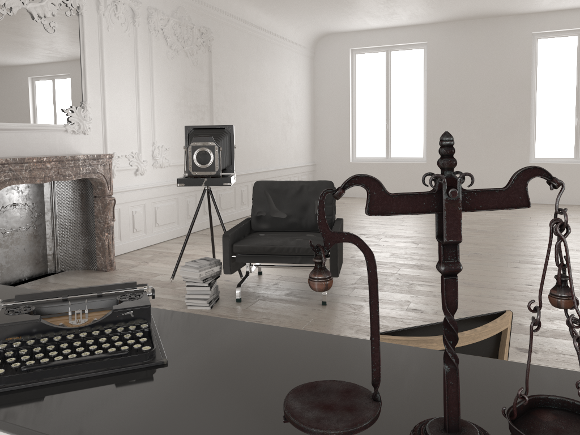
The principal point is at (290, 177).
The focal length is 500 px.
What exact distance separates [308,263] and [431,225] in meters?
4.30

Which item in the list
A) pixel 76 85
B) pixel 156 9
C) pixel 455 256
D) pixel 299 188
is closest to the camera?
pixel 455 256

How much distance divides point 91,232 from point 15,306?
4401mm

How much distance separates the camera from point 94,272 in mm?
5278

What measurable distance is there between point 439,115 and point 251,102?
432 centimetres

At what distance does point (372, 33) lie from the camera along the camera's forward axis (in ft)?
37.2

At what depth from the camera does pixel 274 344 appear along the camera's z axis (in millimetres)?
1165

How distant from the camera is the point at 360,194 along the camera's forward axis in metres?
11.7

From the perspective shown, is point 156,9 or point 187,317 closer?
point 187,317

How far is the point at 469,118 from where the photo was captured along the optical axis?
34.9ft

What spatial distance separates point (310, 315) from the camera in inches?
153

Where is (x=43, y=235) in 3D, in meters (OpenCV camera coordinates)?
(-2.56, 0.60, 5.20)

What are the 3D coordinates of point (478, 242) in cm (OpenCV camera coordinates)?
(245, 85, 649)

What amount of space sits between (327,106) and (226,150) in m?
7.12

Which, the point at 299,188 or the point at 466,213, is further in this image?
the point at 466,213

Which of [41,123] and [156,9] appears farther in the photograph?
[156,9]

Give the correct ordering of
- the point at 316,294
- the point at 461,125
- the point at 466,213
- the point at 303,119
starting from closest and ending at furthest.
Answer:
1. the point at 316,294
2. the point at 466,213
3. the point at 461,125
4. the point at 303,119

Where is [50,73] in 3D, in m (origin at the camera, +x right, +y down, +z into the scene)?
(-2.45, -1.06, 5.12)

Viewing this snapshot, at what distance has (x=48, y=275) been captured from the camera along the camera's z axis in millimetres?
5178

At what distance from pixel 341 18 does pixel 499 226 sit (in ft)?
17.1

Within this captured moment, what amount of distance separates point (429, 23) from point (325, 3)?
9.48 ft

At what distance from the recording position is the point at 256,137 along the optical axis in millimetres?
9294

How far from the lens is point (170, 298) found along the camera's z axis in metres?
4.36
